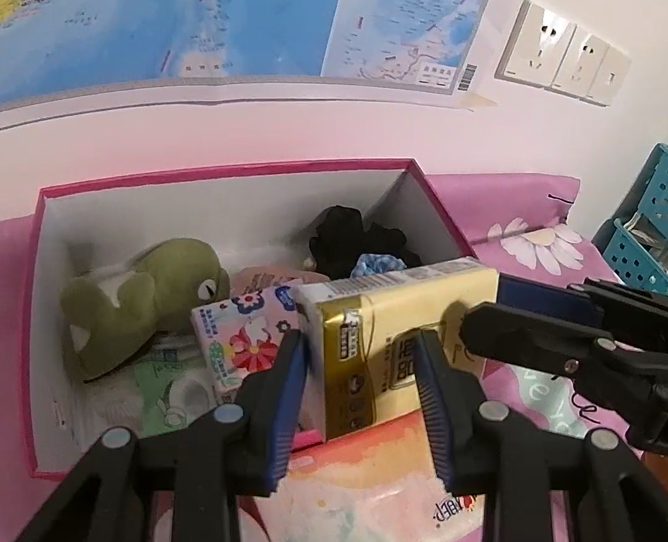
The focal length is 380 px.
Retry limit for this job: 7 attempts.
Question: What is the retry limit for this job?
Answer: The retry limit is 7 attempts.

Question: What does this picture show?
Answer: Black gripper jaws are around a yellow and white packet over a pink-edged box that holds a green plush toy and other small items.

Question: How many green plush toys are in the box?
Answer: Just one

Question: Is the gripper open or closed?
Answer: The gripper is partly open, with its jaws apart around a packet.

Question: Report the point-to-point distance between the floral tissue packet at 240,346 and the plush green frog at 141,303. In cm, please. Roughly is fine. Just the number.
Answer: 7

Question: What is the true 3D distance from the flat pastel tissue pack at 376,513 to pixel 207,64? In cm, please. Roughly is fine. Just the number.
Answer: 29

